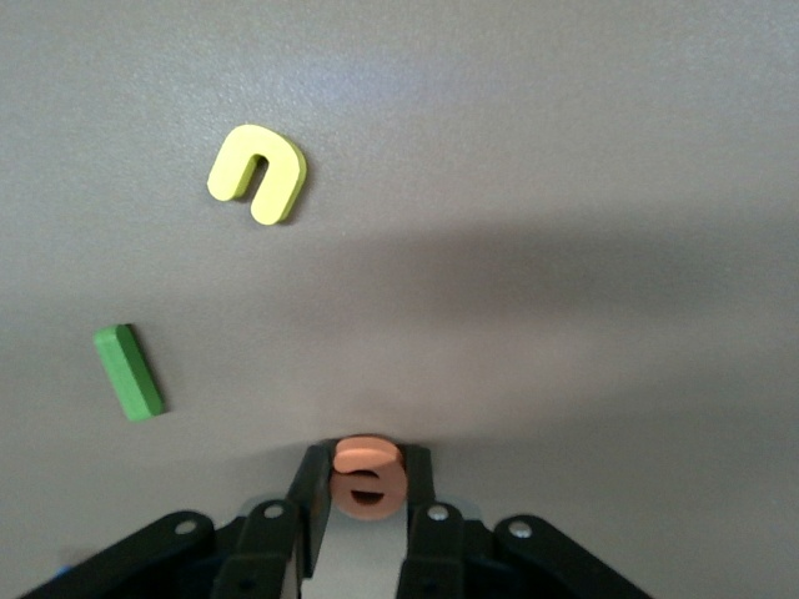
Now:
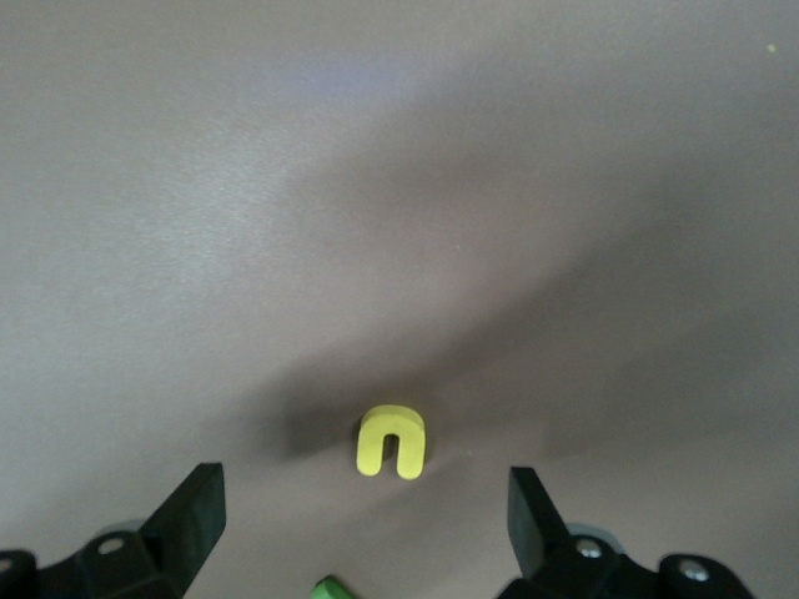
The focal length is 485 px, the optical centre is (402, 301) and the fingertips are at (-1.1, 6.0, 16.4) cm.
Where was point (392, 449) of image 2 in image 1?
[253, 180]
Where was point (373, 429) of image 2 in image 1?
[244, 141]
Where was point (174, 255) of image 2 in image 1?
out of view
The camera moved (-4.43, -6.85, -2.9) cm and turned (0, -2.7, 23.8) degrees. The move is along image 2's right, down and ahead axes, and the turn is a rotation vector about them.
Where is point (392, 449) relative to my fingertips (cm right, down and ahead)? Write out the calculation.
Match in image 1: (253, 180)
Lens distortion: small
With the camera's turn undone = (253, 180) rotated by (0, 2.7, -23.8) degrees = (242, 247)
Parallax in y = 247 - 449 = -202 px
Pixels from centre = 247 - 301 = -54 px
Depth = (focal length * move down - pixels from centre * move ahead) / parallax = (485 * (-6.85) - (-54) * (-2.9)) / (-202) = (-3322.25 - 156.6) / (-202) = -3478.85 / (-202) = 17.2 cm
Right of the camera = (x - centre x) * depth / focal length = (392 - 402) * 17.2 / 485 = -0.4 cm
Down from the camera = (y - centre y) * depth / focal length = (449 - 301) * 17.2 / 485 = 5.2 cm
From the fingertips = (right, down, depth) - fingertips = (-0.4, 5.2, 17.2) - (-1.1, 6.0, 16.4) = (0.7, -0.8, 0.8) cm
Between the fingers? maybe
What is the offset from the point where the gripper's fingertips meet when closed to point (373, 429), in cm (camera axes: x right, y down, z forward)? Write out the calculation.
Match in image 1: (244, 141)
Lens distortion: small
With the camera's turn undone = (244, 141) rotated by (0, 2.7, -23.8) degrees = (218, 215)
Parallax in y = 215 - 429 = -214 px
Pixels from centre = 215 - 301 = -86 px
Depth = (focal length * move down - pixels from centre * move ahead) / parallax = (485 * (-6.85) - (-86) * (-2.9)) / (-214) = (-3322.25 - 249.4) / (-214) = -3571.65 / (-214) = 16.7 cm
Right of the camera = (x - centre x) * depth / focal length = (373 - 402) * 16.7 / 485 = -1.0 cm
Down from the camera = (y - centre y) * depth / focal length = (429 - 301) * 16.7 / 485 = 4.4 cm
From the fingertips = (right, down, depth) - fingertips = (-1.0, 4.4, 16.7) - (-1.1, 6.0, 16.4) = (0.1, -1.6, 0.3) cm
Between the fingers? maybe
